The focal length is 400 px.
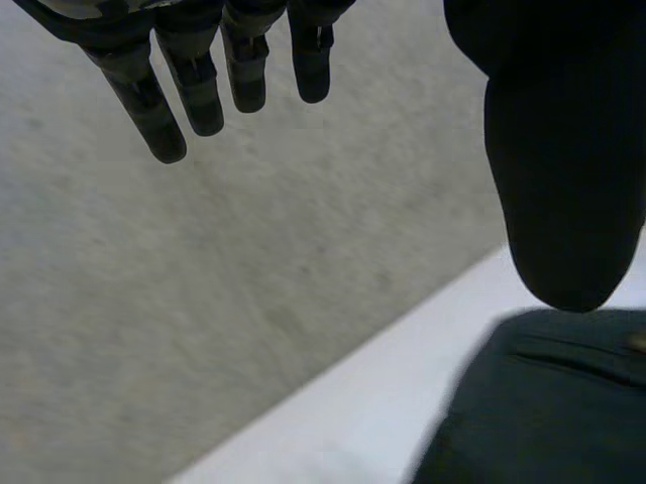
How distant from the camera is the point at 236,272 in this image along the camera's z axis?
1.884ft

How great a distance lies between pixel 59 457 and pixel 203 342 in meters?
0.208

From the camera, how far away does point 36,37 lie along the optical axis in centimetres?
51.5

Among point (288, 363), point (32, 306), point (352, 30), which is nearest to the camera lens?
point (32, 306)

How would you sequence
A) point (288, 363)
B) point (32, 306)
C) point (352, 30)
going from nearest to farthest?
point (32, 306)
point (288, 363)
point (352, 30)

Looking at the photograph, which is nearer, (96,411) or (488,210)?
(96,411)

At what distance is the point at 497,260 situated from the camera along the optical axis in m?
0.744

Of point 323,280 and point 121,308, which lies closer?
point 121,308

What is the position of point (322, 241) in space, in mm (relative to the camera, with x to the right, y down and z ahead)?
(-2, -6, 628)

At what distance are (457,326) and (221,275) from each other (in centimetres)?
34.1

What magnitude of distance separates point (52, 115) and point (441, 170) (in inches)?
24.03

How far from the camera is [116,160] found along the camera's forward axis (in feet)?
1.750

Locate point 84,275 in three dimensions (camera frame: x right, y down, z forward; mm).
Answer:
(-306, 39, 503)

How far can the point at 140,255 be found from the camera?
1.740 feet

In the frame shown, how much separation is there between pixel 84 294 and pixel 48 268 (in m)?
0.052

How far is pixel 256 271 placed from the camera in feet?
1.918

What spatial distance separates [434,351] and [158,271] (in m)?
0.382

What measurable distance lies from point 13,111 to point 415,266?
2.023 ft

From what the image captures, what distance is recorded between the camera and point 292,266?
60.5 centimetres

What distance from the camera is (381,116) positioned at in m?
0.695

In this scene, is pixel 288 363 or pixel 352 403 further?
pixel 288 363

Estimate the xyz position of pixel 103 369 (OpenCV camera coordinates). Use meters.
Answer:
(-0.280, 0.158, 0.499)

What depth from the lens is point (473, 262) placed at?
73.2 cm
